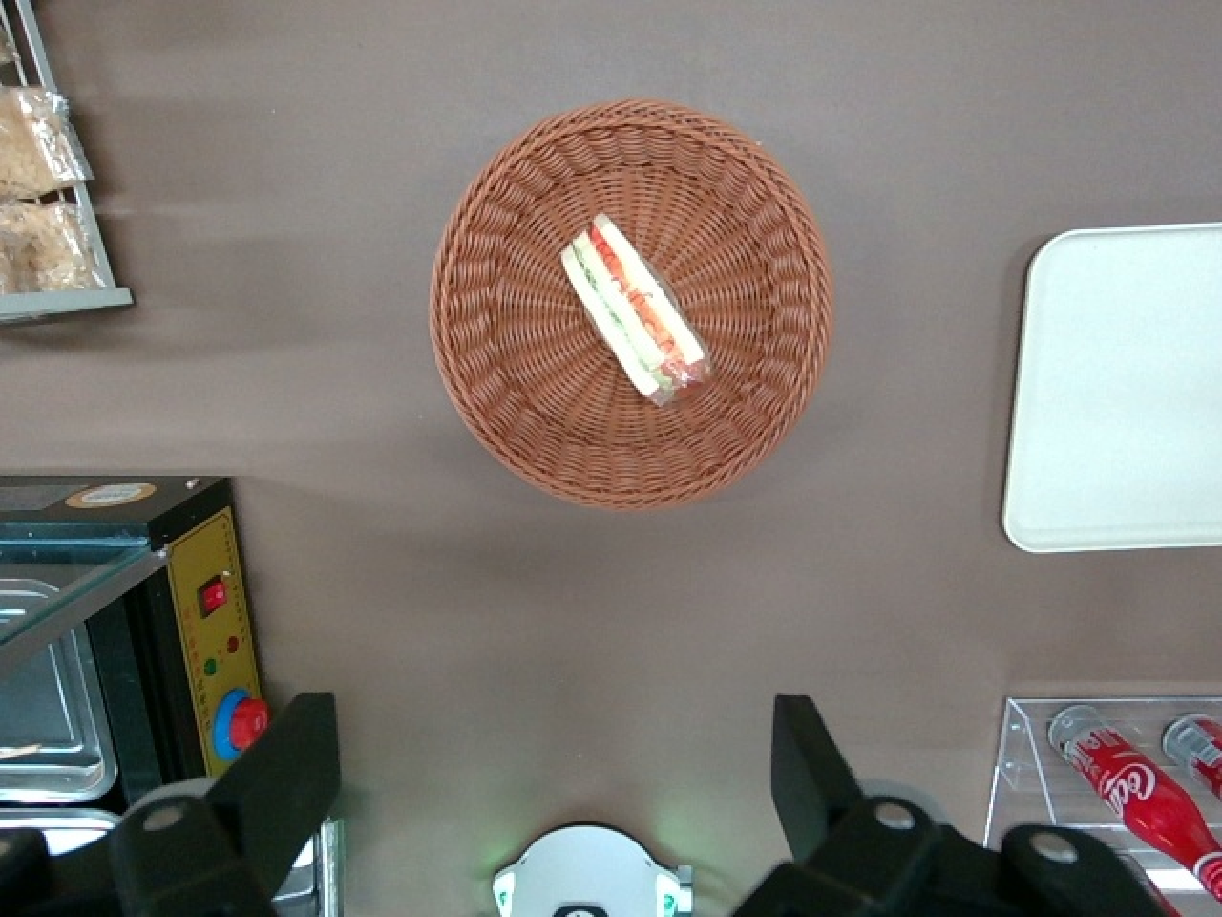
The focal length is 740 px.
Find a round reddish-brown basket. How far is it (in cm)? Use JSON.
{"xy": [516, 404], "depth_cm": 59.4}
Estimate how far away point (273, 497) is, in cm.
64.4
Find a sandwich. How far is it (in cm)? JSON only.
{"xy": [634, 308], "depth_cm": 49.7}
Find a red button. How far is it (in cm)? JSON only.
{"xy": [214, 593], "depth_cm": 61.1}
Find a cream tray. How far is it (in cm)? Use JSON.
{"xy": [1125, 390], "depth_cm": 59.8}
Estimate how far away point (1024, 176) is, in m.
0.556
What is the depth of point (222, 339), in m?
0.606
